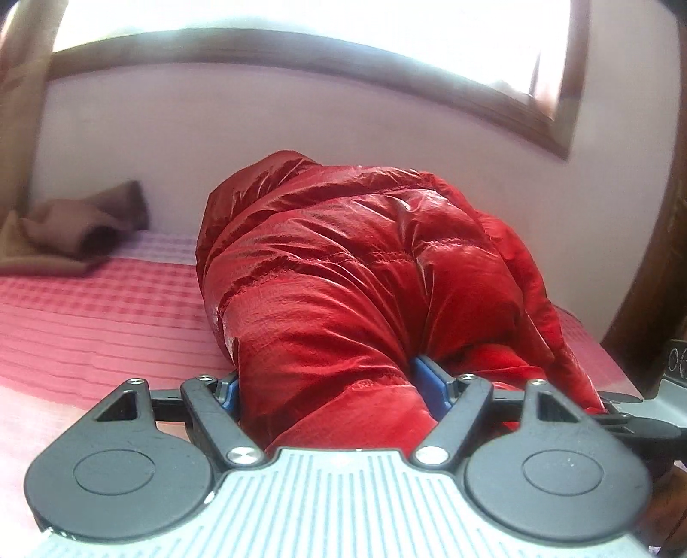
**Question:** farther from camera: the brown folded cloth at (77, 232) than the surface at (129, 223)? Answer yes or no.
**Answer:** No.

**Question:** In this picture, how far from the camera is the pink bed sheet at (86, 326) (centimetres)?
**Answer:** 28.6 cm.

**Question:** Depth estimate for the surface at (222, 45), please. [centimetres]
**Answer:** 41.0 cm.

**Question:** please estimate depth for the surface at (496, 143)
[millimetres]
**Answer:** 514 mm.

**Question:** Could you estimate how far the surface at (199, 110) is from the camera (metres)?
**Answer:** 0.464 m.

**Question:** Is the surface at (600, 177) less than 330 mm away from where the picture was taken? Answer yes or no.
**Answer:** No.

